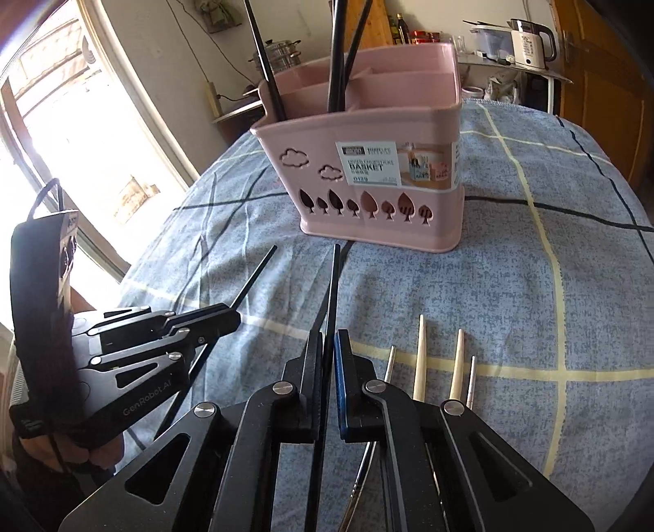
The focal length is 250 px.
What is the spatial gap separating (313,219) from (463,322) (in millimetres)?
150

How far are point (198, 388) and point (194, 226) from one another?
0.237 metres

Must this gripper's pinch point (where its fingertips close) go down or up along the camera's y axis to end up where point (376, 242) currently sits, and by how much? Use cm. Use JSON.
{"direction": "up", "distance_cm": 6.2}

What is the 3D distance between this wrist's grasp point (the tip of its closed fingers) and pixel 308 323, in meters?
0.047

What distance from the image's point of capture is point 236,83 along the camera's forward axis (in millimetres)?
1194

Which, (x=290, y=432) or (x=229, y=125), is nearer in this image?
(x=290, y=432)

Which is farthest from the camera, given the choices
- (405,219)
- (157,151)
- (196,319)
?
(157,151)

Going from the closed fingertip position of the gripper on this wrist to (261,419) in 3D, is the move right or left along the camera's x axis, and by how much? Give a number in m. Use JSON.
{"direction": "left", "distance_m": 0.020}

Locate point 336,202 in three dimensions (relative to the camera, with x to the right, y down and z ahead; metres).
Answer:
(0.009, -0.057, 0.194)

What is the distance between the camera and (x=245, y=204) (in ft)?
0.994

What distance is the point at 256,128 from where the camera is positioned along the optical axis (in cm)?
15.6

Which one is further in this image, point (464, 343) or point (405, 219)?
point (405, 219)

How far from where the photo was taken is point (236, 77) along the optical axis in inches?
46.20

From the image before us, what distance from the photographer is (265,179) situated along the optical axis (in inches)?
12.68

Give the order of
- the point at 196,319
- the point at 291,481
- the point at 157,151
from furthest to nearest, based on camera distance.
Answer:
1. the point at 157,151
2. the point at 196,319
3. the point at 291,481

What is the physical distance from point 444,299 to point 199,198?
394 millimetres

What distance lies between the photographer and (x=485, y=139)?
247 millimetres

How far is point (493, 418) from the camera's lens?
0.321 feet

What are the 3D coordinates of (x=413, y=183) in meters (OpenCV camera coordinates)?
(0.055, -0.057, 0.144)

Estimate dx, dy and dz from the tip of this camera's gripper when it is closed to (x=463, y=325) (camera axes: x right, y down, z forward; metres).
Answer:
(0.084, -0.005, 0.008)

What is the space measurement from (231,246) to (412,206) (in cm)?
18.7

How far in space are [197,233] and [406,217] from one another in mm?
268

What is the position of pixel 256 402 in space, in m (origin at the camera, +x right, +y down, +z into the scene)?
(-0.022, 0.040, 0.071)

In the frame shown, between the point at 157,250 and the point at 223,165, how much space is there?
21.7cm

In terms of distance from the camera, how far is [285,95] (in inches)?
6.55

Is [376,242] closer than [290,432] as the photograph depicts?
No

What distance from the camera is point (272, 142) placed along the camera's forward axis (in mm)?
162
